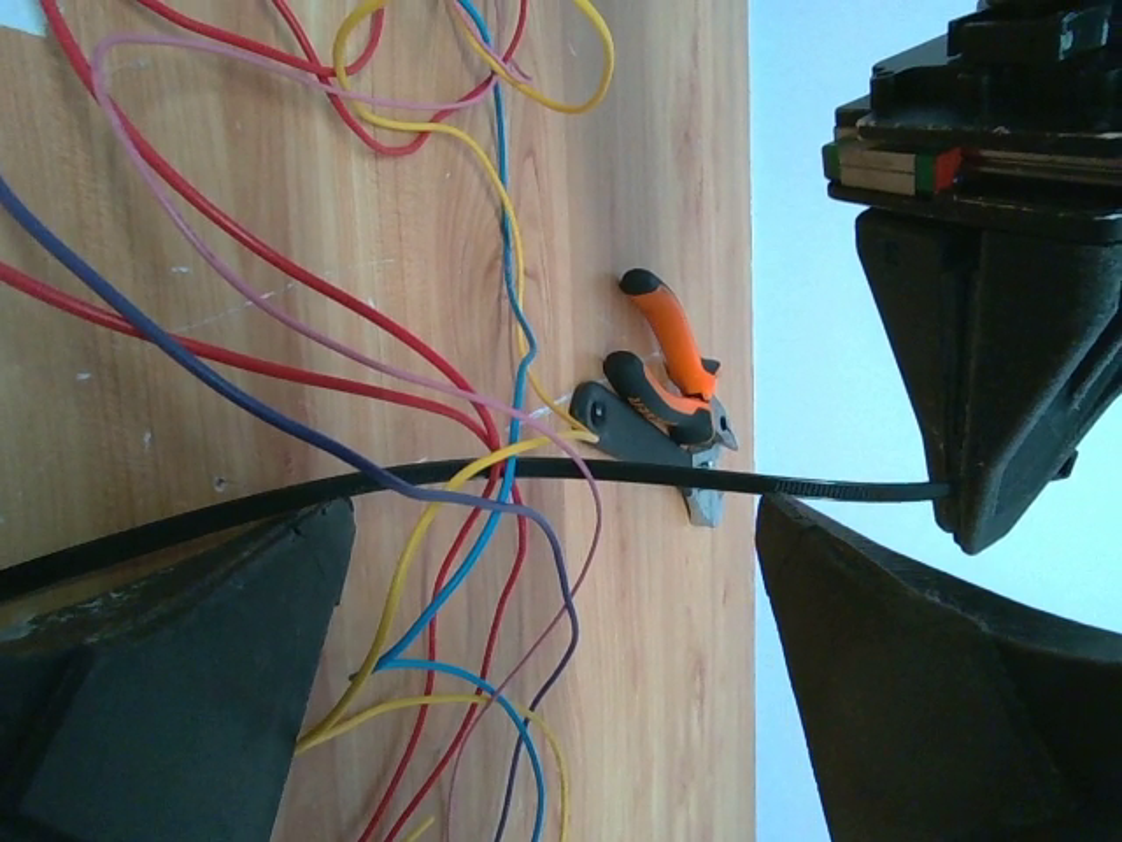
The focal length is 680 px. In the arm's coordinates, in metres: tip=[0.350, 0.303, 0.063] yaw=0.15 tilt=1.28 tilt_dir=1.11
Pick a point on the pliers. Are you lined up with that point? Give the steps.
Pliers: pixel (644, 421)
Going straight down, the gripper lands at: (381, 498)
Offset right in the picture ≈ 0.157 m
Offset up in the picture ≈ 0.024 m
Picture right, in the arm's axes = (cos(yaw), sin(yaw)) = (cos(0.15), sin(0.15)) = (0.989, 0.149)
Picture up, in the arm's axes = (-sin(yaw), cos(yaw)) = (-0.149, 0.989)
Move = offset right × picture right + offset up × picture up = 0.157 × (0.989, 0.149) + 0.024 × (-0.149, 0.989) = (0.152, 0.047) m
New position = tip + move = (0.350, 0.303) + (0.152, 0.047) = (0.502, 0.350) m
Distance to move = √(0.152² + 0.047²) = 0.159 m
Lined up (within 0.02 m)? 0.159 ≥ 0.02, so no
